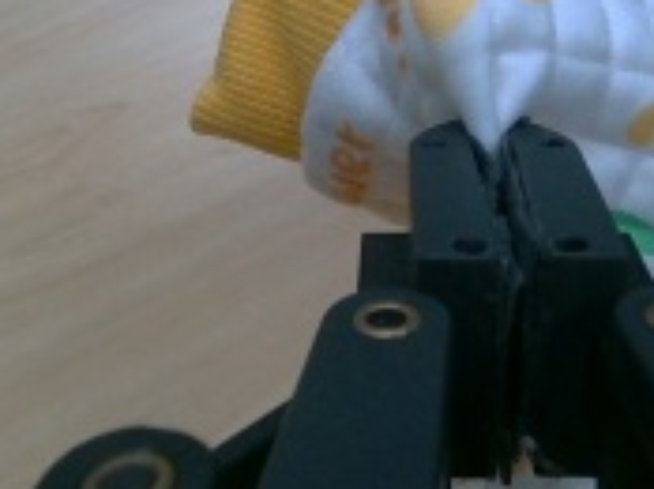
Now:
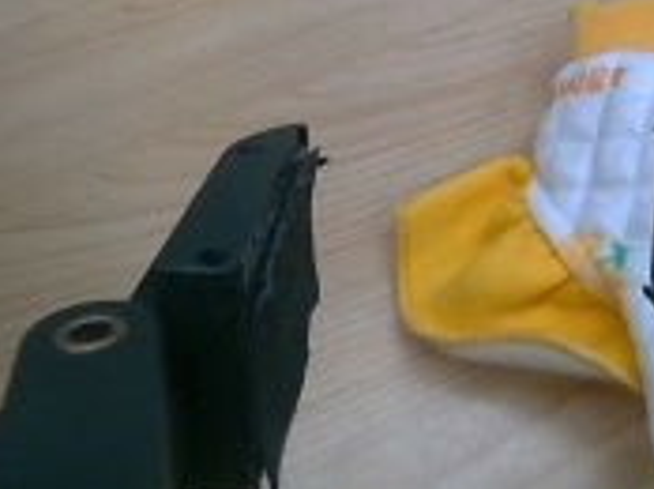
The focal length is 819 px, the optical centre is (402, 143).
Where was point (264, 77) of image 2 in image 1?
out of view
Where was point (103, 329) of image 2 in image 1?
on the gripper
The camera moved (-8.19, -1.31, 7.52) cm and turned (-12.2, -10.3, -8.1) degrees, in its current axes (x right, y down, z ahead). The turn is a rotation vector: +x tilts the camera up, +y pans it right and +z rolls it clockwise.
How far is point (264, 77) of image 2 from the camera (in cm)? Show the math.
Match in image 1: out of view, so can't triangulate
Estimated depth ≈ 22.1 cm
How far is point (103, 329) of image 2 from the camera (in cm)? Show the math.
Match in image 1: it moves with the camera, so can't triangulate
Estimated depth ≈ 6.9 cm
